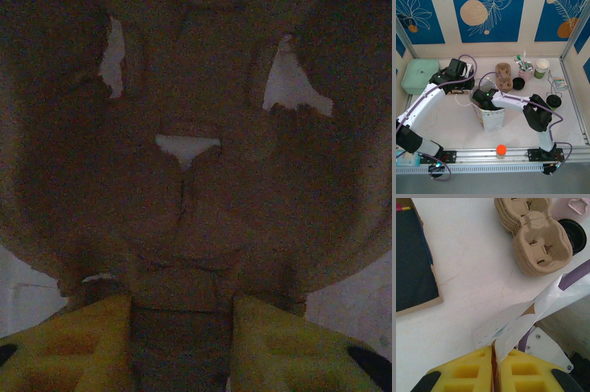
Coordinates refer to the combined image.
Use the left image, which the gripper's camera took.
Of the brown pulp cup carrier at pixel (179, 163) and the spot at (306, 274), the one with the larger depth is the brown pulp cup carrier at pixel (179, 163).
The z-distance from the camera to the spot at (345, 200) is 8.4cm.
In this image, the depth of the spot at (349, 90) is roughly 8.1cm.
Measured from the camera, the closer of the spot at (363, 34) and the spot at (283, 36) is the spot at (363, 34).
